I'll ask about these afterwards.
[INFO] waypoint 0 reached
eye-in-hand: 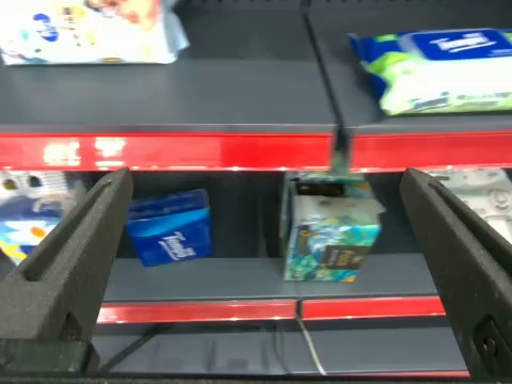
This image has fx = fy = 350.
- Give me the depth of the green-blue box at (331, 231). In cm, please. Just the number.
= 56.8
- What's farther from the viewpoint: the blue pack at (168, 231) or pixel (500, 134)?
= blue pack at (168, 231)
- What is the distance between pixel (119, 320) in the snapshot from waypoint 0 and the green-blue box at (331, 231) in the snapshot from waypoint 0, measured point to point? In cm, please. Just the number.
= 44.7
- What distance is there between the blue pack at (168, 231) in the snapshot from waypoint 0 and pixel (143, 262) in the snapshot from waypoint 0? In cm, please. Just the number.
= 11.1
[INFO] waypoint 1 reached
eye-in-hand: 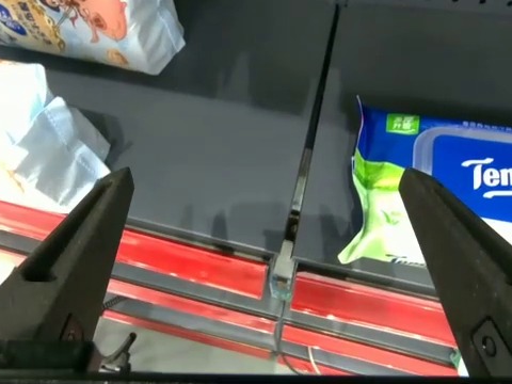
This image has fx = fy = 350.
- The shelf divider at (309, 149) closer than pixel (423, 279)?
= No
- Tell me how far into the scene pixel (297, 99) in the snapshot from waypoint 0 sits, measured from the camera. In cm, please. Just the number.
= 40.0
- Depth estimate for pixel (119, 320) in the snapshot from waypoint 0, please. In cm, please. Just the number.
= 68.0
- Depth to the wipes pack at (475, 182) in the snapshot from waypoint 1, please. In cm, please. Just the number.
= 23.0
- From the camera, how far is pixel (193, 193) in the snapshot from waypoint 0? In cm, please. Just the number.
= 65.1
